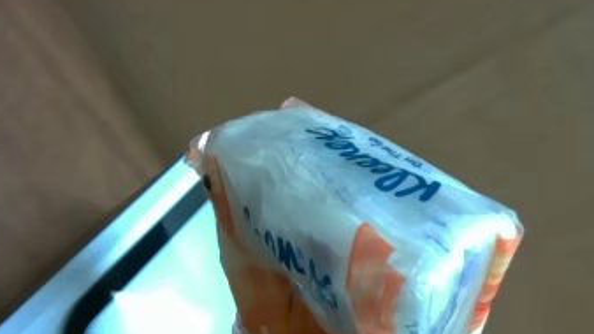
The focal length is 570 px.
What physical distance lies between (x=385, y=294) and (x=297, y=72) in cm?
18.3

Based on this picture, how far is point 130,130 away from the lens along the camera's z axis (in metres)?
0.29

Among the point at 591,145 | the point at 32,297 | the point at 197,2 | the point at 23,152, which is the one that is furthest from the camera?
the point at 197,2

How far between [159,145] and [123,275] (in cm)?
13.9

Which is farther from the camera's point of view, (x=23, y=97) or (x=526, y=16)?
(x=23, y=97)

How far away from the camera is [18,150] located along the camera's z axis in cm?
24.2

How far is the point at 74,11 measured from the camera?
0.30 metres

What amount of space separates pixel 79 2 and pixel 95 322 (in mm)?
194

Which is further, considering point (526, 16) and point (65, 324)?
point (526, 16)

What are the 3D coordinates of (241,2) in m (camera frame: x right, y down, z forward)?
(-0.022, -0.070, 0.256)

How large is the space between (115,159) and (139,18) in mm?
67

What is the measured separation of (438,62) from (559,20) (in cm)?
4.7

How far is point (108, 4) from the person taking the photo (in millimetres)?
291

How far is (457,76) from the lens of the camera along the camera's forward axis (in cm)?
21.7

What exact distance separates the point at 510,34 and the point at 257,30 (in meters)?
0.11

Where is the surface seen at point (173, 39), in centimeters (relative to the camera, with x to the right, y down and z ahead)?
(-5.5, -5.8, 27.8)

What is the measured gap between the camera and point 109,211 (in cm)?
25.8

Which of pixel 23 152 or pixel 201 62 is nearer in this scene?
pixel 23 152

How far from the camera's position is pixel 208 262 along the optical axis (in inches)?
6.81

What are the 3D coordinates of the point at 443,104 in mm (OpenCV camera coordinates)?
(59, -25, 222)

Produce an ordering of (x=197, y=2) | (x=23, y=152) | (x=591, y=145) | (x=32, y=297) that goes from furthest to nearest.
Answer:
(x=197, y=2)
(x=23, y=152)
(x=591, y=145)
(x=32, y=297)

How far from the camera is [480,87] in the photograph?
21.3cm

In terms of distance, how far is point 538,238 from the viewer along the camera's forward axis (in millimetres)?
214
